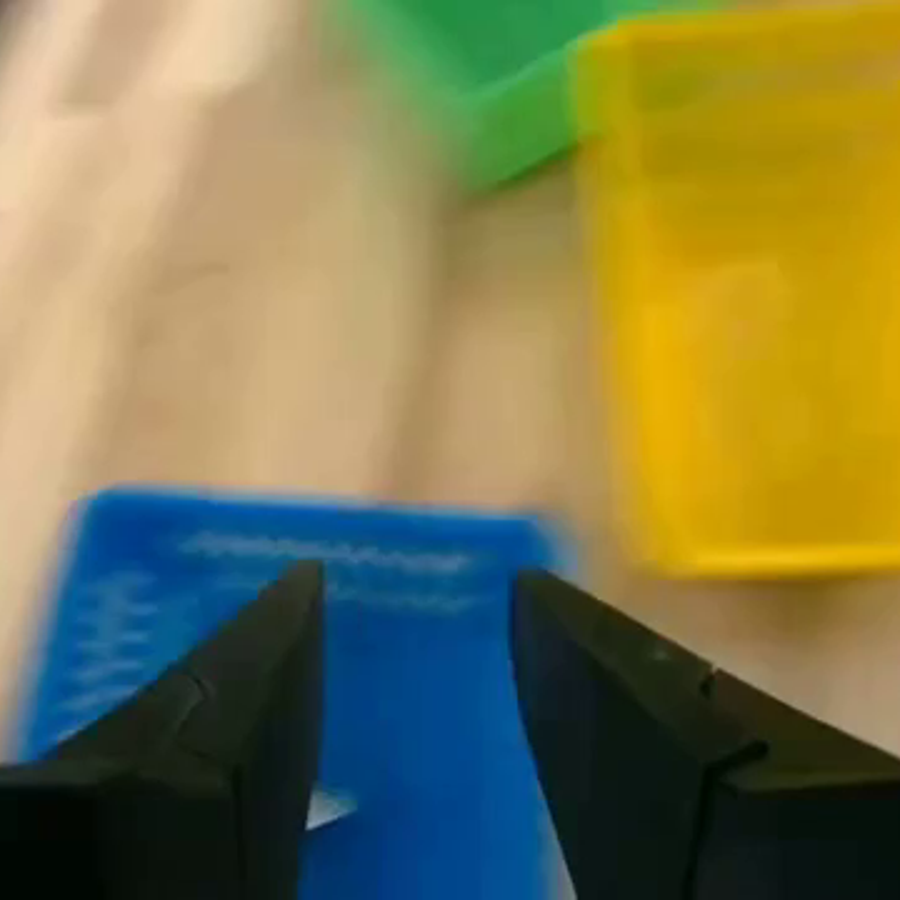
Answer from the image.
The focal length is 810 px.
Should the gripper go up or down in the onboard camera view so it's aimed squarely at the yellow bin seen at (868, 301)? -> up
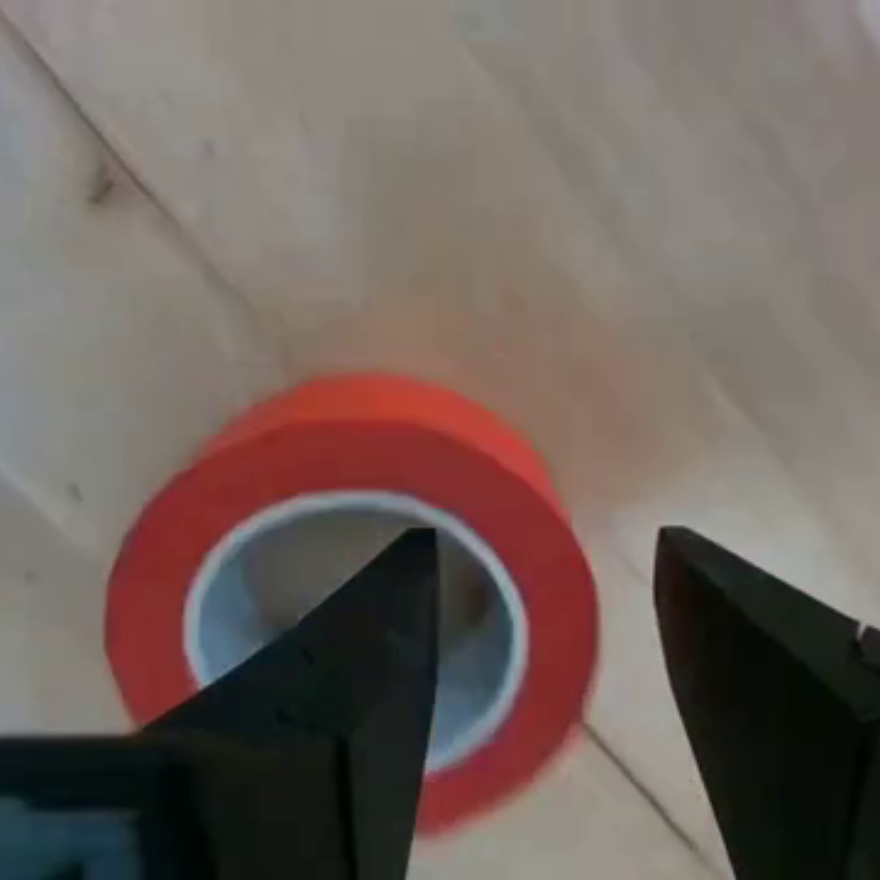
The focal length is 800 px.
Should the gripper go up or down in the onboard camera view so it's aimed squarely at the red tape roll seen at (372, 431)? -> up
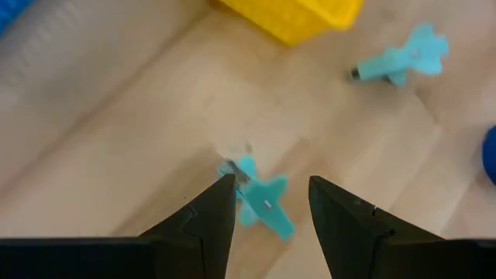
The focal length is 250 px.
Should the gripper go up or down in the onboard camera view so it's aimed squarely at the yellow bin seen at (295, 19)? -> up
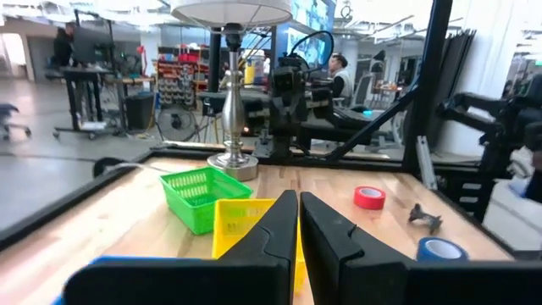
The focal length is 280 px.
Should the gripper go up or down in the onboard camera view so it's aimed squarely at the yellow bin seen at (238, 212)? -> down
